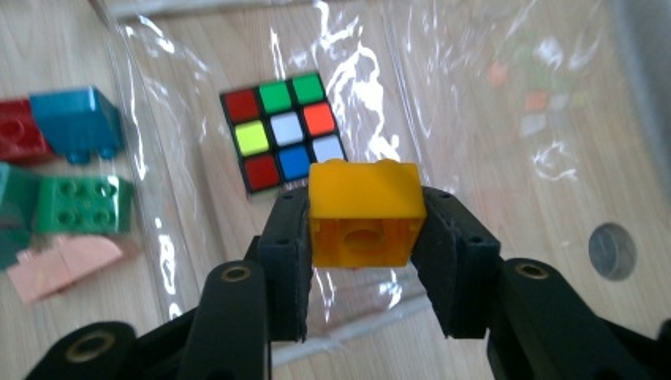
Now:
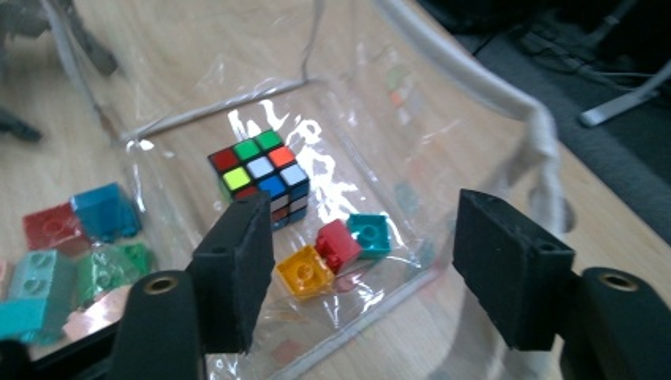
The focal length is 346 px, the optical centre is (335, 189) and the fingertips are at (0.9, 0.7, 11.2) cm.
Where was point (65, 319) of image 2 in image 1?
[15, 256]
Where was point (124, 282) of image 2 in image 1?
[93, 228]
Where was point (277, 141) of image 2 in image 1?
[319, 93]
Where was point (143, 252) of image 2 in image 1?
[119, 189]
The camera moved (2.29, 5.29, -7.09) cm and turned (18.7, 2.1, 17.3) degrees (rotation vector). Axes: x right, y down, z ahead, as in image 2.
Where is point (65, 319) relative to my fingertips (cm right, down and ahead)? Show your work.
Same point in image 1: (15, 256)
Lens distortion: small
Without the rotation = (15, 256) rotated by (-18.7, -2.1, -17.3) degrees = (-12, 514)
Disparity in y = 514 - 319 = 195 px
Pixels from centre = 514 - 189 = 325 px
Depth = (focal length * move down - pixels from centre * move ahead) / disparity = (346 * 5.29 - 325 * (-7.09)) / 195 = (1830.34 - (-2304.25)) / 195 = 4134.59 / 195 = 21.2 cm
Right of the camera: about -16.7 cm
Down from the camera: about 8.0 cm
Offset = (right, down, depth) - fingertips = (-16.7, 8.0, 21.2) - (0.9, 0.7, 11.2) = (-17.6, 7.3, 10.0) cm
Between the fingers? no
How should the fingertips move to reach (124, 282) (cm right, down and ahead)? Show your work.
Same point in image 1: (93, 228)
Lens distortion: small
Without the rotation = (93, 228) rotated by (-18.7, -2.1, -17.3) degrees = (83, 442)
Disparity in y = 442 - 282 = 160 px
Pixels from centre = 442 - 189 = 253 px
Depth = (focal length * move down - pixels from centre * move ahead) / disparity = (346 * 5.29 - 253 * (-7.09)) / 160 = (1830.34 - (-1793.77)) / 160 = 3624.11 / 160 = 22.7 cm
Right of the camera = (x - centre x) * depth / focal length = (124 - 335) * 22.7 / 346 = -13.8 cm
Down from the camera = (y - centre y) * depth / focal length = (282 - 189) * 22.7 / 346 = 6.1 cm
Offset = (right, down, depth) - fingertips = (-13.8, 6.1, 22.7) - (0.9, 0.7, 11.2) = (-14.7, 5.4, 11.5) cm
Between the fingers? no
